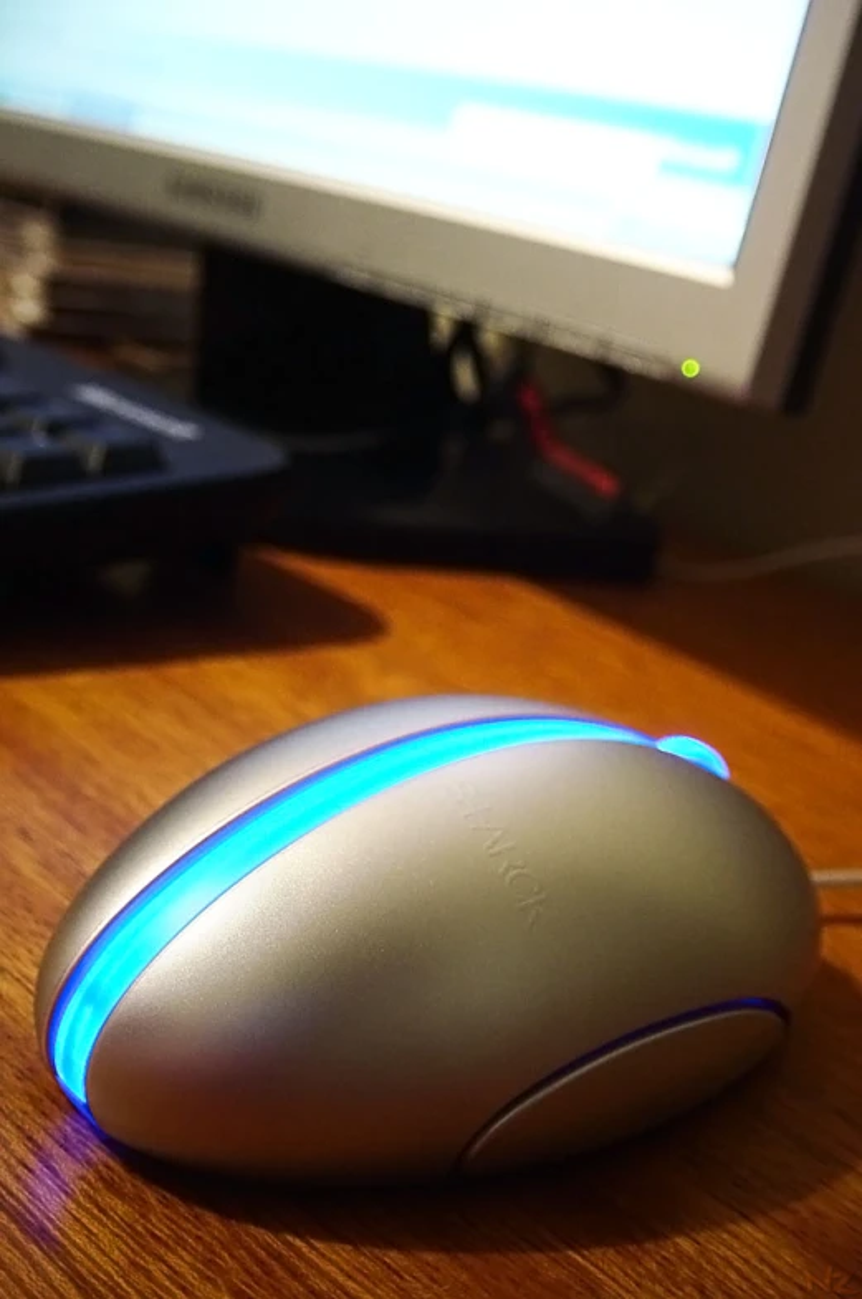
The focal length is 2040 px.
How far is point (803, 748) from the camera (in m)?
0.368
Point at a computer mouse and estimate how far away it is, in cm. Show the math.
Location: (427, 947)
Edges: (37, 1006), (811, 887)
Size in the image = sqrt((811 - 37)^2 + (1006 - 887)^2) = 783 px
Real size ≈ 9.5 cm
Depth = focal length * real size / size in the image = 2040 * 9.5 / 783 = 24.8 cm
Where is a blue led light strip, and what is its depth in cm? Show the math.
Location: (257, 851)
Edges: (48, 1030), (694, 742)
Size in the image = sqrt((694 - 48)^2 + (1030 - 742)^2) = 707 px
Real size ≈ 8.7 cm
Depth = focal length * real size / size in the image = 2040 * 8.7 / 707 = 25.1 cm
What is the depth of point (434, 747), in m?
0.268
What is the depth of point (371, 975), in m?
0.242
